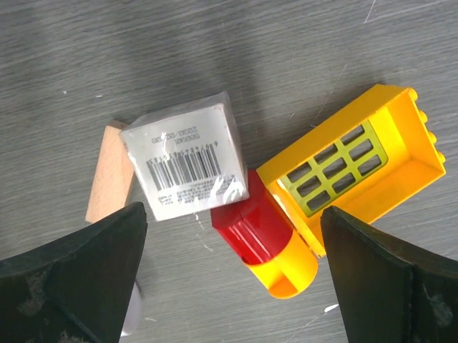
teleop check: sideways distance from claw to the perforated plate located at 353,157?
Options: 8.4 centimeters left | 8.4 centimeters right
8.4 centimeters right
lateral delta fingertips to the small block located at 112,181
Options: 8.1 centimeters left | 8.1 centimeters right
8.1 centimeters left
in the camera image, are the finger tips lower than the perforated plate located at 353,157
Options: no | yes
yes
